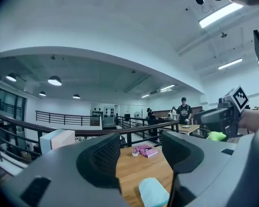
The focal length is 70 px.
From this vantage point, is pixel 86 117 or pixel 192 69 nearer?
pixel 192 69

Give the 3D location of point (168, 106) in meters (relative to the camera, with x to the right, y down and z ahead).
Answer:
(2.926, 0.257, 5.053)

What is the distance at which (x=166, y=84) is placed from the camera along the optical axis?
4546 mm

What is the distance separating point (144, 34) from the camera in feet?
4.95

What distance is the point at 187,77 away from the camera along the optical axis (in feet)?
6.97

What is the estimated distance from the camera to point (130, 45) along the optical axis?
4.096 feet

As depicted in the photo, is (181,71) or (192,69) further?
(192,69)

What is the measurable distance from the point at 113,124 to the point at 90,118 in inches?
75.99

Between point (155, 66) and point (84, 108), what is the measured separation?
18.277 ft

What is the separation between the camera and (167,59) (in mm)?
1729

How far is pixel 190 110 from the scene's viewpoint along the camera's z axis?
1.95 m

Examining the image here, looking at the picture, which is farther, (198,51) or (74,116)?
(74,116)

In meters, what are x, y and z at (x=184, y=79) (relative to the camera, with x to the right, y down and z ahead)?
(1.846, -0.807, 1.978)

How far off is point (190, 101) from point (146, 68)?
14.303ft

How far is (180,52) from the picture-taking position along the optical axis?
198.6 centimetres

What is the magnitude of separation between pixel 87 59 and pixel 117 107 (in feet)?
14.01

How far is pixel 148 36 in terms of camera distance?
1565mm
